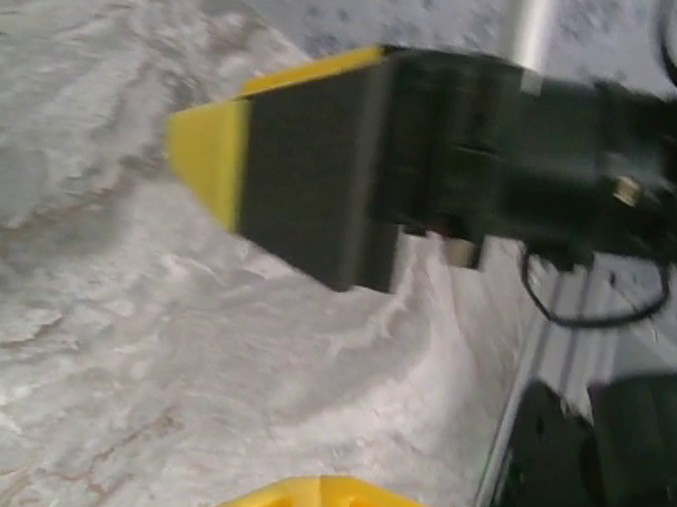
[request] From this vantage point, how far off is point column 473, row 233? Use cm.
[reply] around 18.8 cm
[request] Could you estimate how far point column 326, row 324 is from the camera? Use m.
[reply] around 0.439 m
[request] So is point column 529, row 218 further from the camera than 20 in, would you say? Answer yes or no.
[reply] no
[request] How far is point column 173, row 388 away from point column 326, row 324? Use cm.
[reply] around 12.1 cm
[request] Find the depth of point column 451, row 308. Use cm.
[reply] around 51.7 cm
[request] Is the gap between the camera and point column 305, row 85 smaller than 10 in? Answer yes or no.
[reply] yes
